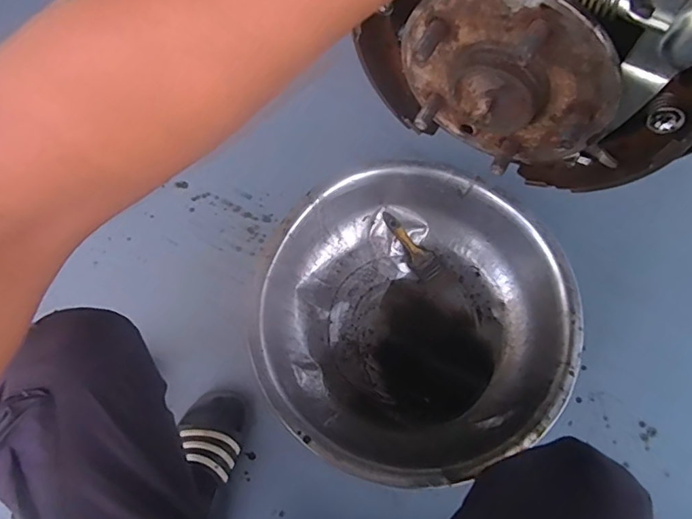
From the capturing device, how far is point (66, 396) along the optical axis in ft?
1.293

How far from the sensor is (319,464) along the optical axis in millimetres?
836

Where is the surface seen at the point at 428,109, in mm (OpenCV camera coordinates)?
(63, -115, 386)

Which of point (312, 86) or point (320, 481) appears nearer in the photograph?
point (320, 481)

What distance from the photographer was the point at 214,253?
100.3cm

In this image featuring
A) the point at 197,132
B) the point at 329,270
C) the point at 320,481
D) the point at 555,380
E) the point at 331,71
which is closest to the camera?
the point at 197,132

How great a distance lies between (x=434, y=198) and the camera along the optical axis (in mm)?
963

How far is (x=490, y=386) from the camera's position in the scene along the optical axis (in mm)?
872

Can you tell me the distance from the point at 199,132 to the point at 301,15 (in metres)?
0.057

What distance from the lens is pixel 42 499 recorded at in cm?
38.7

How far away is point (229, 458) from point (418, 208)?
55.5 cm

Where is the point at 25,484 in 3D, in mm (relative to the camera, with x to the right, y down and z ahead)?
(-243, 171, 387)

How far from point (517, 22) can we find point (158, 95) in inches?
8.95

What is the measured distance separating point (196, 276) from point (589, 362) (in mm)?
742

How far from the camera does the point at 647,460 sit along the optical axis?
2.713ft

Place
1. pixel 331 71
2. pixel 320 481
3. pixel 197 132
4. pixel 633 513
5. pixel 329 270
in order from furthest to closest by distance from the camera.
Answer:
1. pixel 331 71
2. pixel 329 270
3. pixel 320 481
4. pixel 633 513
5. pixel 197 132

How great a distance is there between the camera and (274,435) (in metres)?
0.848

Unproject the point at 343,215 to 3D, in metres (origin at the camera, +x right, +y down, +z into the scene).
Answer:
(-0.004, -0.081, 0.919)

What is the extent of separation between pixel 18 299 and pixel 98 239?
0.900m

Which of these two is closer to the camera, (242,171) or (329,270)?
(329,270)

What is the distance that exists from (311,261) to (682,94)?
668 mm

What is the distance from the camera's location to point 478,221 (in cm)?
94.2

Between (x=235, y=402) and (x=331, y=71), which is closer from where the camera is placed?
(x=235, y=402)
